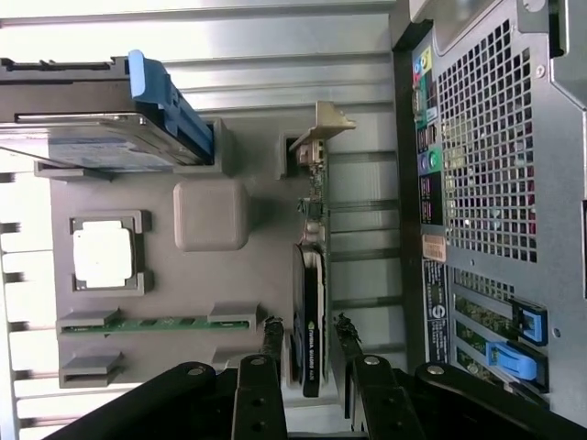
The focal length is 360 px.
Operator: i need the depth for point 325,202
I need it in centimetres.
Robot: approximately 21.0 cm
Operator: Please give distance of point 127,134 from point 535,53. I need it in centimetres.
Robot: approximately 17.3 cm
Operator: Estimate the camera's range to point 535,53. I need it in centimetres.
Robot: approximately 14.5 cm
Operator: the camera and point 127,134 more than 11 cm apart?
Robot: yes
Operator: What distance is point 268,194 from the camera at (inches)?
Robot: approximately 11.1 in
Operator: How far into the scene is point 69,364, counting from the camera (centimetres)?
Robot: approximately 26.8 cm
